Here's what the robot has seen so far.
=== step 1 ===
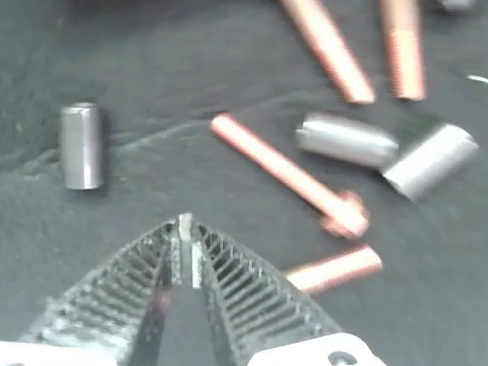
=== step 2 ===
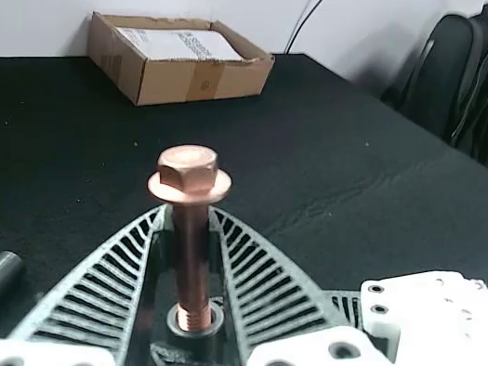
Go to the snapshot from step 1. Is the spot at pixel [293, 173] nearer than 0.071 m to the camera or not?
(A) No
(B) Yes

(A)

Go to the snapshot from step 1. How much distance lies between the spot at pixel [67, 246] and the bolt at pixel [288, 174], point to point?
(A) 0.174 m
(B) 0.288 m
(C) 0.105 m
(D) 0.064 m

(C)

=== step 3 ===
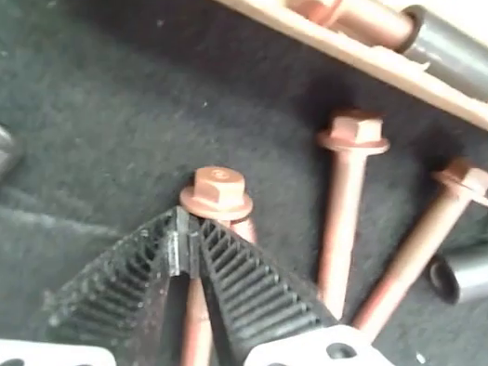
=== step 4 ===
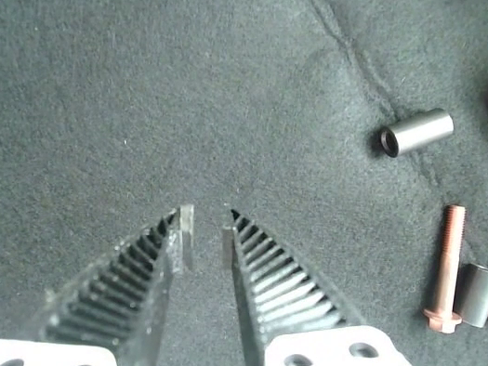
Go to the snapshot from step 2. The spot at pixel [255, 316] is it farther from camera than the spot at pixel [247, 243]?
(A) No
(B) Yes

(A)

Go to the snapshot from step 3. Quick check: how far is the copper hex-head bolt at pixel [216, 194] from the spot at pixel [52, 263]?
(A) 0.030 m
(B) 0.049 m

(B)

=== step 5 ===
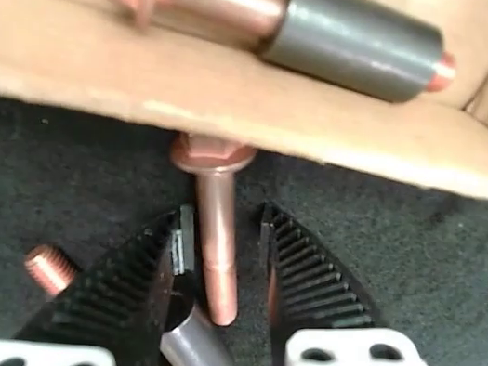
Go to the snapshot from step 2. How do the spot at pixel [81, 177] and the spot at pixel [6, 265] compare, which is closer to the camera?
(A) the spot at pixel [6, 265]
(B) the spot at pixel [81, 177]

(A)

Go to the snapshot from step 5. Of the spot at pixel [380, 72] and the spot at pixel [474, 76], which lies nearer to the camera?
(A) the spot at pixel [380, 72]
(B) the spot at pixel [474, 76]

(A)

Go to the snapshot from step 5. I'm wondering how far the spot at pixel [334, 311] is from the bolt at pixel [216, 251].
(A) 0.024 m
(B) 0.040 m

(B)

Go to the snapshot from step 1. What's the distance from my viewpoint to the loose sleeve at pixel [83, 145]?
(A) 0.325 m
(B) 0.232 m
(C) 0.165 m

(C)

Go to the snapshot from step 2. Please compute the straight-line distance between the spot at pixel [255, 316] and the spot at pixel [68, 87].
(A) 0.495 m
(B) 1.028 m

(A)

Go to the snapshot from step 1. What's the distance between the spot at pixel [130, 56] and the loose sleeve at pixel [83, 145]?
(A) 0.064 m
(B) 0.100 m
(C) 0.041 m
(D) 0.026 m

(C)

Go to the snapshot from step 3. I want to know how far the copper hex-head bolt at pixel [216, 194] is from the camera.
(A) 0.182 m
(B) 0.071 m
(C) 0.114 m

(C)

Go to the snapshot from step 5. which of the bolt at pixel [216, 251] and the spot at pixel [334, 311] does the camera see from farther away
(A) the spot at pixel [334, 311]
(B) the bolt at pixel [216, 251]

(B)

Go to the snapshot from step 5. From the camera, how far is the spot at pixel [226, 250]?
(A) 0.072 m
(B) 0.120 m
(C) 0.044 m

(B)

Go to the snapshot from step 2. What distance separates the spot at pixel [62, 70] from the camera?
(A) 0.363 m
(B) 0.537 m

(B)

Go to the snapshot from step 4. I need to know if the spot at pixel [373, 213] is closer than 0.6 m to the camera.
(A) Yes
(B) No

(A)

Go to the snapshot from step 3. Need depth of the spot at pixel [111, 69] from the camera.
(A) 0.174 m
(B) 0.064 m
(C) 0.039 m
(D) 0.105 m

(D)

